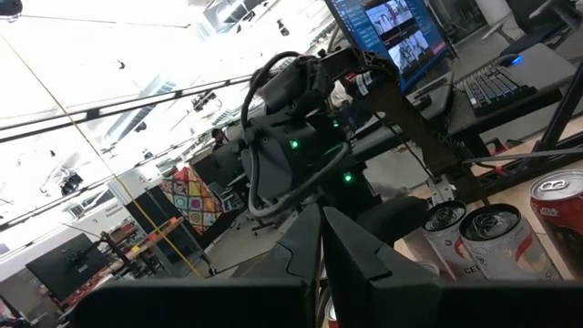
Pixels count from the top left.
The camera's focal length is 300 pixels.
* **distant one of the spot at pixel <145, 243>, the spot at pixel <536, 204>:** spot at pixel <145, 243>
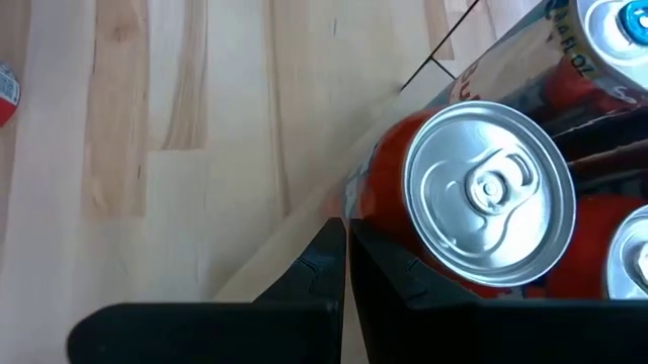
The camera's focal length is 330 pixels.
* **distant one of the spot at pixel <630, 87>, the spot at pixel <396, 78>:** spot at pixel <396, 78>
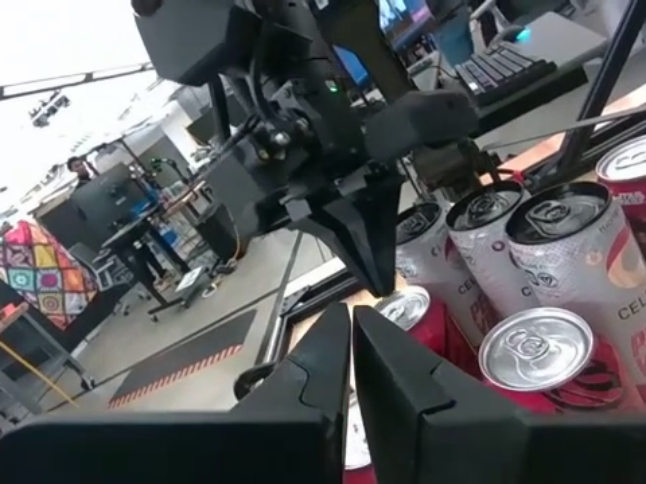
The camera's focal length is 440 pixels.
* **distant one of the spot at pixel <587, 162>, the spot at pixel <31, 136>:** spot at pixel <31, 136>
